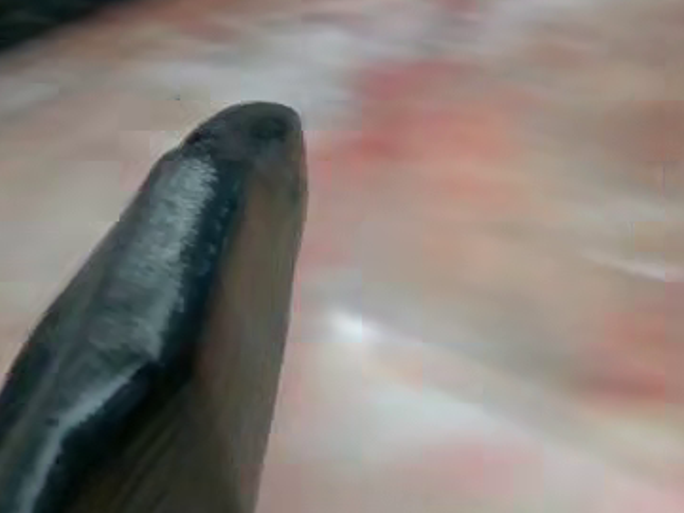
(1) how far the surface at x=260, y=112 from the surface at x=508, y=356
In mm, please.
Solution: That's roughly 180 mm.
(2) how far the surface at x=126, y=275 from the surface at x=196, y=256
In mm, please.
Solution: That's roughly 5 mm.
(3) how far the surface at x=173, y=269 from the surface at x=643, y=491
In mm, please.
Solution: That's roughly 171 mm.
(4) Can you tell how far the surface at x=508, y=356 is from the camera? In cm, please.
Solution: Somewhere near 25.3 cm.
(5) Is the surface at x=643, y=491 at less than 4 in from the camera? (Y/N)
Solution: N
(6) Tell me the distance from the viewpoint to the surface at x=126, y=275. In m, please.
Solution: 0.063 m, roughly.
